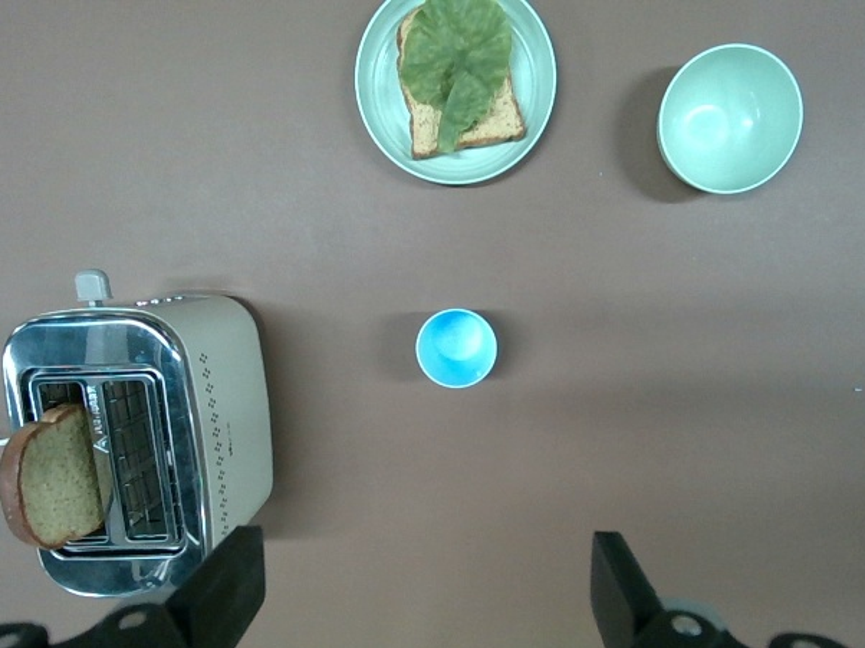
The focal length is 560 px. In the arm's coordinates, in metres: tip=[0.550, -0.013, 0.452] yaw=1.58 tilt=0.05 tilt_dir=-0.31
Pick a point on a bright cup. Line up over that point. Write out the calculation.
Bright cup: pixel (459, 348)
Going straight down, the gripper lands at: (461, 353)
Gap right in the picture ≈ -0.003 m
Gap up in the picture ≈ 0.006 m
Picture right, in the arm's axes = (cos(yaw), sin(yaw)) = (cos(1.58), sin(1.58)) = (-0.009, 1.000)
Picture up, in the arm's axes = (-sin(yaw), cos(yaw)) = (-1.000, -0.009)
Move = gap right × picture right + gap up × picture up = -0.003 × (-0.009, 1.000) + 0.006 × (-1.000, -0.009) = (-0.006, -0.003) m
Goal = tip + move = (0.550, -0.013) + (-0.006, -0.003) = (0.544, -0.016) m
Distance to move = √((-0.006)² + (-0.003)²) = 0.007 m
Lined up before moving (within 0.02 m)? 0.007 < 0.02, so yes
